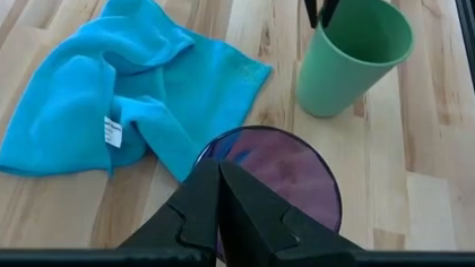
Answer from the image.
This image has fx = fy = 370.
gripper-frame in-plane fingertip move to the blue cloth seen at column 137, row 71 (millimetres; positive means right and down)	[-69, 40]
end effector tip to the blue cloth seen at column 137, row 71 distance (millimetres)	315
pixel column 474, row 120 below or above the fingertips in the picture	above
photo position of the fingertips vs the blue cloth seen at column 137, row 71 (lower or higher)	lower
